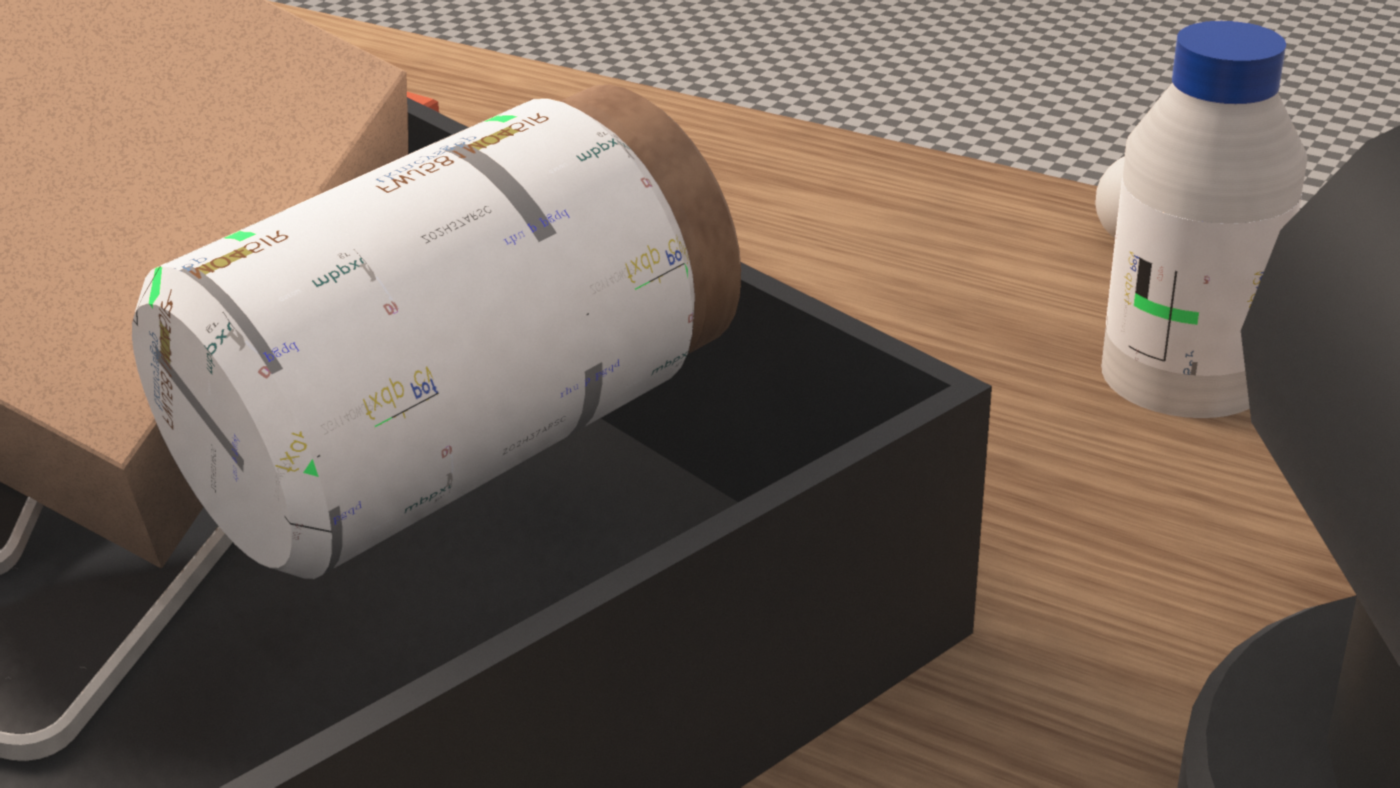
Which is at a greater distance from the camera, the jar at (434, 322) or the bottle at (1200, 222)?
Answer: the bottle
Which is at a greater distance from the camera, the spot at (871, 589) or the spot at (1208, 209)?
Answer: the spot at (1208, 209)
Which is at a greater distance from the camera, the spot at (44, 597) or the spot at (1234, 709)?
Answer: the spot at (44, 597)
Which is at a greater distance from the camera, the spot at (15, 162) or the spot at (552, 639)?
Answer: the spot at (15, 162)
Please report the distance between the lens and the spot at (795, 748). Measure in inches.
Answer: 18.0 inches
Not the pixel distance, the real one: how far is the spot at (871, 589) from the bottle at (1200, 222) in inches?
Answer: 6.6 inches
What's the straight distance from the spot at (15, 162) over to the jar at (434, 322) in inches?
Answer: 5.3 inches
